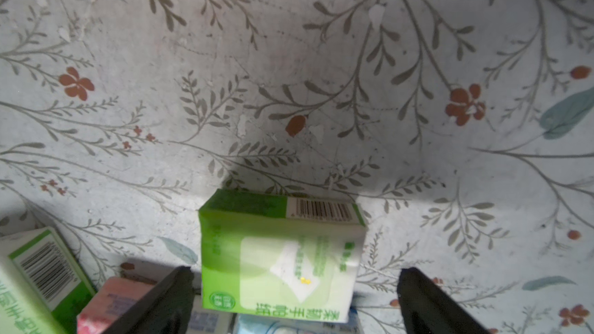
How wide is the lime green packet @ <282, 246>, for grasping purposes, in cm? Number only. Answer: 6.9
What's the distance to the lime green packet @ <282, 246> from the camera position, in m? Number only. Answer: 0.099
